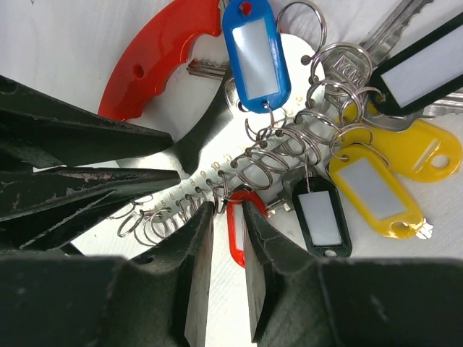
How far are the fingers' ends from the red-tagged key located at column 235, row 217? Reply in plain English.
The fingertips are 1.0 centimeters from the red-tagged key located at column 235, row 217.

